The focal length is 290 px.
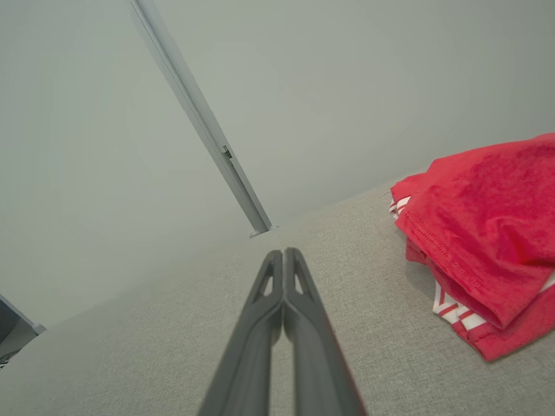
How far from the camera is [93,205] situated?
0.864 meters

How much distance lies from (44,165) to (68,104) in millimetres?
207

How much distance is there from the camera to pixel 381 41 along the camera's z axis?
0.652 m

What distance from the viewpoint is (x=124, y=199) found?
2.799 feet

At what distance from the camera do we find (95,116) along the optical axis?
762 mm

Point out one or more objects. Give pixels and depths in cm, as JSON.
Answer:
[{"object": "red garment", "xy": [515, 230], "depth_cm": 22.0}]

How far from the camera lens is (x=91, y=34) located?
689 mm

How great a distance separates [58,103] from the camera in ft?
2.466

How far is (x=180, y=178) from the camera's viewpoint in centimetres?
82.3

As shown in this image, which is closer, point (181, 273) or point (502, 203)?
point (502, 203)

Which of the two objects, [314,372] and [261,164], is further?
[261,164]

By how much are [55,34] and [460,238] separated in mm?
930

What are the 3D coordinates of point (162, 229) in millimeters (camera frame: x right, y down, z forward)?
(-362, 66, 890)

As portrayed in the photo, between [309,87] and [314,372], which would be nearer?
[314,372]

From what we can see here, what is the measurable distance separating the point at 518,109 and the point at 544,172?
606 millimetres

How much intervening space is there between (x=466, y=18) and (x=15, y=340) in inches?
105.43

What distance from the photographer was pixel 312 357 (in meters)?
0.063

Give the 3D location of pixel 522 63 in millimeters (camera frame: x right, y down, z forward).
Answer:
(554, -328, 647)
